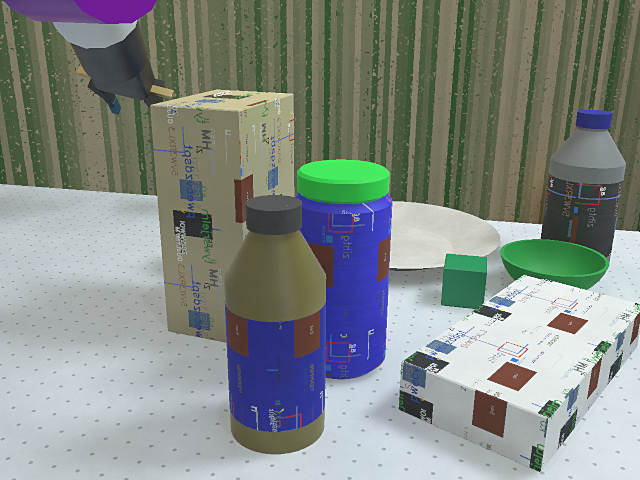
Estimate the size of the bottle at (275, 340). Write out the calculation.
Actual size: about 14.4 cm
Opposite edges: (275, 195), (275, 453)
Size in pixels = 453 - 195 = 258 px
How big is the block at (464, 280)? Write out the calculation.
Actual size: about 4.5 cm
Opposite edges: (462, 307), (466, 255)
Size in pixels = sqrt((466 - 462)^2 + (307 - 255)^2) = 52 px
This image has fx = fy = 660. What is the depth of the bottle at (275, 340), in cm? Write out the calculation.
Distance = focal length * actual size / size in pixels = 660 * 14.4 / 258 = 36.8 cm
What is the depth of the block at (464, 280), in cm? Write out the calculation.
Distance = focal length * actual size / size in pixels = 660 * 4.5 / 52 = 57.1 cm
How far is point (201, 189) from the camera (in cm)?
45.6
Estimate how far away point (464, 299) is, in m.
0.547
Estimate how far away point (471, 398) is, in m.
0.373
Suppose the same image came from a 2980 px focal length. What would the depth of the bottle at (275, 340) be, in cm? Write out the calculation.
Distance = focal length * actual size / size in pixels = 2980 * 14.4 / 258 = 166.3 cm
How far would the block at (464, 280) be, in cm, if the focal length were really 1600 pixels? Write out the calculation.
Distance = focal length * actual size / size in pixels = 1600 * 4.5 / 52 = 138.5 cm
